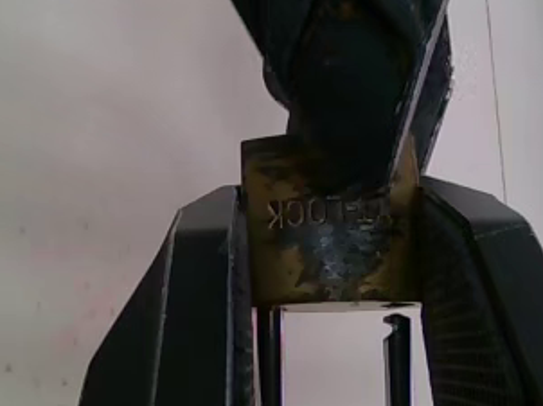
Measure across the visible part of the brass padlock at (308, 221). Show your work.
Actual size ~ 2.1 cm
Endpoints: (249, 221), (410, 221)
Size in pixels = 410 - 249 = 161 px
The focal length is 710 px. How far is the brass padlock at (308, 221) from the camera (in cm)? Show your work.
Depth = focal length * actual size / size in pixels = 710 * 2.1 / 161 = 9.3 cm
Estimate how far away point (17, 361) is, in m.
0.15
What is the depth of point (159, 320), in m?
0.07
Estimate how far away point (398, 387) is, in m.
0.09
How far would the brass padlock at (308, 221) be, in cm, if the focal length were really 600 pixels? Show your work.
Depth = focal length * actual size / size in pixels = 600 * 2.1 / 161 = 7.8 cm
